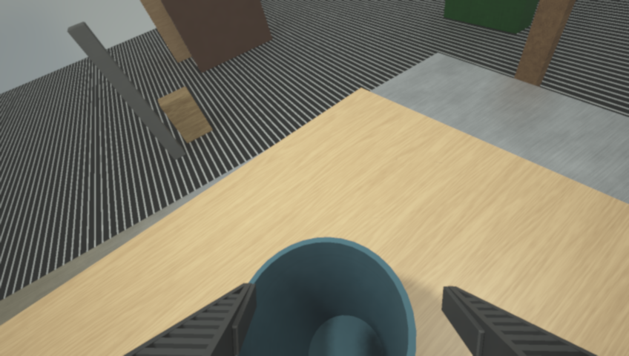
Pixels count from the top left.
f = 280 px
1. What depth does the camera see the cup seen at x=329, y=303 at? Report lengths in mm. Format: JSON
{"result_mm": 192}
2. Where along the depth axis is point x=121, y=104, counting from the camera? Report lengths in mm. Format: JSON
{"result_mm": 2310}
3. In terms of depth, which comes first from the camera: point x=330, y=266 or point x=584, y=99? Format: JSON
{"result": "point x=330, y=266"}
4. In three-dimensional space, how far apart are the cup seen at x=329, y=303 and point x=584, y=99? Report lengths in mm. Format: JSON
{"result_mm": 1653}
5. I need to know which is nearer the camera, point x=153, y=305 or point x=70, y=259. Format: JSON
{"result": "point x=153, y=305"}
